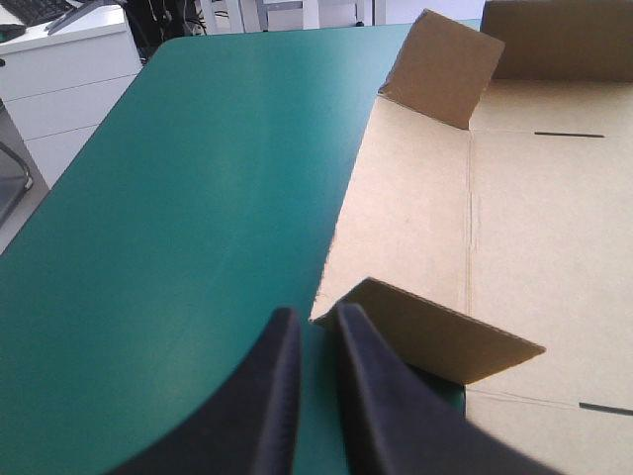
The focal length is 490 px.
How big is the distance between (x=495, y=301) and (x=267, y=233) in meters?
0.173

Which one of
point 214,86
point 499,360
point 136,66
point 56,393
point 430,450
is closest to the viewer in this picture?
point 430,450

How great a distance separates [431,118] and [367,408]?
43.4 centimetres

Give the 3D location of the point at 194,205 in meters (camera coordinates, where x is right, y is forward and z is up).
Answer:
(-0.101, 0.419, 0.007)

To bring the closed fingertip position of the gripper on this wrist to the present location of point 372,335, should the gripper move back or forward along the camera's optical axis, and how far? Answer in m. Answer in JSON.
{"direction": "back", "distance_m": 0.020}

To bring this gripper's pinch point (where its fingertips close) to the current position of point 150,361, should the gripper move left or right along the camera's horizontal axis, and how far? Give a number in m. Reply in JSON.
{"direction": "left", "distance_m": 0.102}

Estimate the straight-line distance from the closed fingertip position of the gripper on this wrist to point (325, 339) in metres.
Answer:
0.195

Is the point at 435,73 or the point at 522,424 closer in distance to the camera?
the point at 522,424

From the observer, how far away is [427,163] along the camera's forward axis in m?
0.422

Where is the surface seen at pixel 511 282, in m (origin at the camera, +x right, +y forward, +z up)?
(0.133, 0.329, -0.046)

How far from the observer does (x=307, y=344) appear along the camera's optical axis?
30.6cm

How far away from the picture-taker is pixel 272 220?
397mm

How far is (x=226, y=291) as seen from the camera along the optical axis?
344 mm

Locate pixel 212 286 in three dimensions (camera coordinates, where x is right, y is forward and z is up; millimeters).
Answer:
(-71, 349, -52)

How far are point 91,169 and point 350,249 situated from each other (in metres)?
0.288

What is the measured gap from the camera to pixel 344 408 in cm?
10.4

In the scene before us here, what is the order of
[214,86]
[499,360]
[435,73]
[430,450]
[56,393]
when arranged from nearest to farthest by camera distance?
[430,450] → [499,360] → [56,393] → [435,73] → [214,86]

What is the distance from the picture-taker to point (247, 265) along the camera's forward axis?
1.185 ft

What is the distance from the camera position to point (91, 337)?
324 mm

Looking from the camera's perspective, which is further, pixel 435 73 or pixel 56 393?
pixel 435 73

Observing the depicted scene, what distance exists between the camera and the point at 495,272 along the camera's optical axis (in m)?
0.337

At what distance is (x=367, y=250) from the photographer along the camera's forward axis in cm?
33.0

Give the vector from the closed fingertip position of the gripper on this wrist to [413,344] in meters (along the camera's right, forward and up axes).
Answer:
(0.054, 0.147, -0.040)

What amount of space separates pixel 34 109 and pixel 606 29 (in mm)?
1366

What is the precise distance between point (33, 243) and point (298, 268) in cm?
22.0

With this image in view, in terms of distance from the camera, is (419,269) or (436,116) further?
(436,116)

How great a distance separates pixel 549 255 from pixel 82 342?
0.320 metres
